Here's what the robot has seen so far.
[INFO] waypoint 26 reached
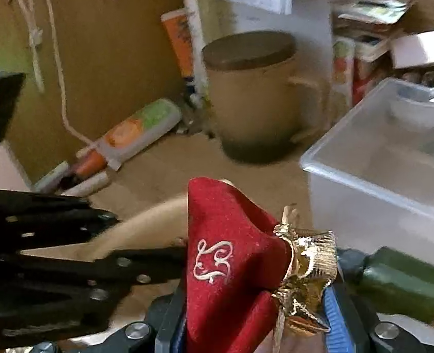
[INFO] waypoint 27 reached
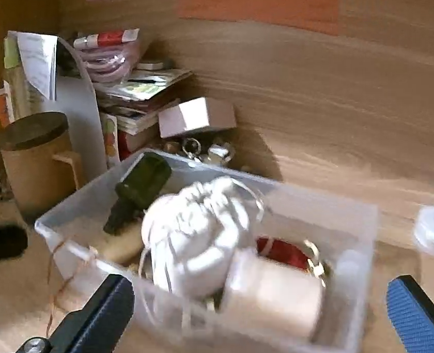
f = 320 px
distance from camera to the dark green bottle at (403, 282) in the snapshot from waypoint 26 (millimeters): 148
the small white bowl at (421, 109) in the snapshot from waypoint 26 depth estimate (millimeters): 259
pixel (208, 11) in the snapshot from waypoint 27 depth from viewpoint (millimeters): 367
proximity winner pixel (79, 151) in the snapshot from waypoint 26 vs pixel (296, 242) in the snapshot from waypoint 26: pixel (296, 242) in the snapshot from waypoint 26
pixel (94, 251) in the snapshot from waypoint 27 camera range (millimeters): 277
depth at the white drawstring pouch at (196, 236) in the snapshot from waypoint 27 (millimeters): 227
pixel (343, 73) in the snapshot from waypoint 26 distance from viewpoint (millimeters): 298
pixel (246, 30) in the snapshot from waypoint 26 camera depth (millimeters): 354
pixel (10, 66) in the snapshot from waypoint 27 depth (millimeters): 349
